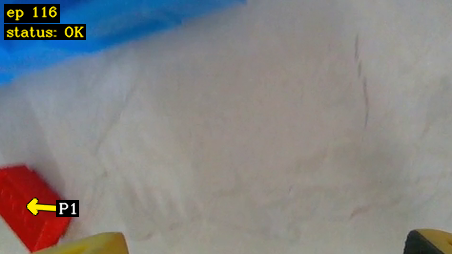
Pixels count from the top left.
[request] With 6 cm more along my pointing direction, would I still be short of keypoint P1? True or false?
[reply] true
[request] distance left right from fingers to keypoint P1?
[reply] left: 16.8 cm
